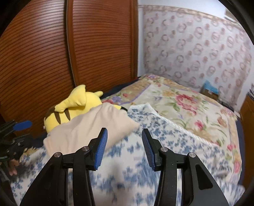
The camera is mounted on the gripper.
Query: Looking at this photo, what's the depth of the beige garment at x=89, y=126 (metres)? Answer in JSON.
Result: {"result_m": 0.221}
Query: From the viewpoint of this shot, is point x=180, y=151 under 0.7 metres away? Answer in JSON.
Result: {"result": true}
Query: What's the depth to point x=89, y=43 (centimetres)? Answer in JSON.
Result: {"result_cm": 59.1}
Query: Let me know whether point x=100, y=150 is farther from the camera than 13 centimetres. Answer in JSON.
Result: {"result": false}
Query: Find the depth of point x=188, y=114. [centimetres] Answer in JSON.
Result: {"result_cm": 68.7}
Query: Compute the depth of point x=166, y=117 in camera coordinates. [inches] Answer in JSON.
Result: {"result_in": 26.1}
